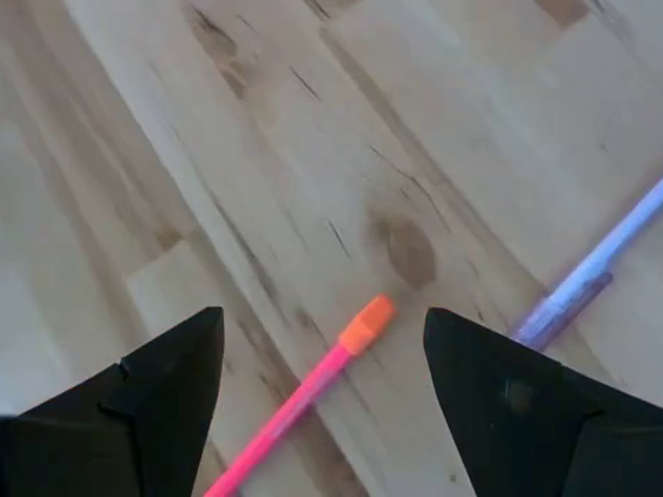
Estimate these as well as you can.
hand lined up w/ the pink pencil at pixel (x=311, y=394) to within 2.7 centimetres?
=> Nope.
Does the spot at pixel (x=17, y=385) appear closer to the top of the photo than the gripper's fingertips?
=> Nope.
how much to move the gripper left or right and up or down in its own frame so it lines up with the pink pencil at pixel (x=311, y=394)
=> 0.3 centimetres left, 5.6 centimetres down.
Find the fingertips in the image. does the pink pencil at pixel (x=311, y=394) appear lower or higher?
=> Lower.
